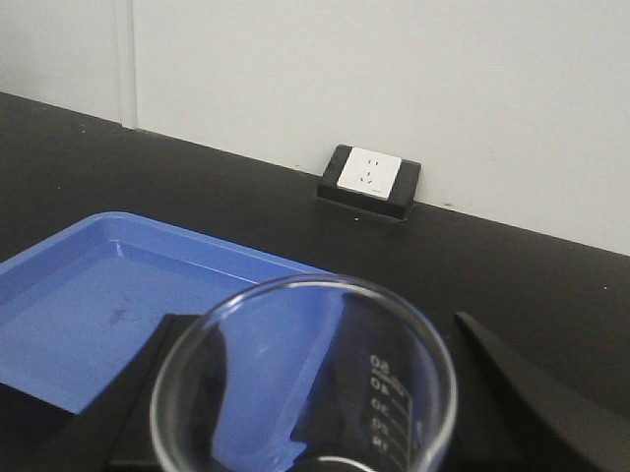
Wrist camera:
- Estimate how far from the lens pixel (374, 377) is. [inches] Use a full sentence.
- The photo places pixel (374, 377) at a depth of 4.4 inches.
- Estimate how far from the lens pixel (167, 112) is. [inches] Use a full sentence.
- The photo places pixel (167, 112) at a depth of 37.3 inches.
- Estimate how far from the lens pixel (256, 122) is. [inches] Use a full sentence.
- The photo places pixel (256, 122) at a depth of 35.0 inches.
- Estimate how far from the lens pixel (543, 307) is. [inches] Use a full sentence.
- The photo places pixel (543, 307) at a depth of 23.3 inches.
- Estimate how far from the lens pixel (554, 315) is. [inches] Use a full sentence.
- The photo places pixel (554, 315) at a depth of 22.9 inches.
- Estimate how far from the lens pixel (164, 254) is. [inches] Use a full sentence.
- The photo places pixel (164, 254) at a depth of 22.7 inches.
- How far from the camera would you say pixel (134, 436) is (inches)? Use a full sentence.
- The z-distance from the camera to pixel (134, 436) is 3.0 inches.
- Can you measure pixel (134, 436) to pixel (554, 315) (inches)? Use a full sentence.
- As the crow flies, pixel (134, 436) to pixel (554, 315) is 23.6 inches.
